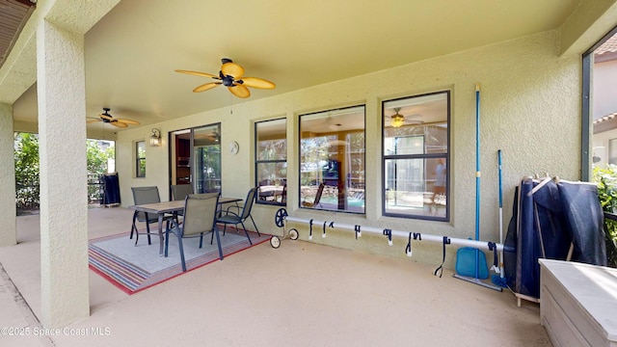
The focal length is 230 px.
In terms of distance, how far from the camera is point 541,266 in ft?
6.05

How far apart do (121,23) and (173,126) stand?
4.33 metres

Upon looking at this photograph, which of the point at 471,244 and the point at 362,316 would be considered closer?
the point at 362,316

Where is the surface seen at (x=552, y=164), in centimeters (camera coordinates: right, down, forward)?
(249, -9, 235)

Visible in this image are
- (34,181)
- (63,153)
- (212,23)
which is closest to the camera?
(63,153)

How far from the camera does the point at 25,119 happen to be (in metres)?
6.26

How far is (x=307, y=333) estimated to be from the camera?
1.73m

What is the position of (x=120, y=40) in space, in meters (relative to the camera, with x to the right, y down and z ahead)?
(-2.02, -1.43, 2.48)

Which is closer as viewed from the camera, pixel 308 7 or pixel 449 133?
pixel 308 7

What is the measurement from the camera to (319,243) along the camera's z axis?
3.82 metres

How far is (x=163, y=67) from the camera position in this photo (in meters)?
3.15

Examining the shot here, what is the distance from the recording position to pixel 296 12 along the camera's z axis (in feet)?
6.68

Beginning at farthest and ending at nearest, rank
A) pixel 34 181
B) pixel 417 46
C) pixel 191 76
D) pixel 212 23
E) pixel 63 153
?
pixel 34 181, pixel 191 76, pixel 417 46, pixel 212 23, pixel 63 153

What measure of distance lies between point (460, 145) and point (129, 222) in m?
6.76

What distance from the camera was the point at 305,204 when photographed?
4258 millimetres

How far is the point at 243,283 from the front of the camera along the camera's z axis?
97.0 inches

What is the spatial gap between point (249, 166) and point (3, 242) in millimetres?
3889

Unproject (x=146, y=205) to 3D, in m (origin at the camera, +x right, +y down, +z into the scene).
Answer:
(-2.50, 0.50, 3.54)

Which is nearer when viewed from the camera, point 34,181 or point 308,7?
point 308,7

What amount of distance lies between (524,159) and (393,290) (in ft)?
6.49

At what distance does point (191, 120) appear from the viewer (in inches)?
223

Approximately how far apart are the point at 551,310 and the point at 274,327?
2.04 m

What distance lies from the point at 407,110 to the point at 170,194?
19.9 ft
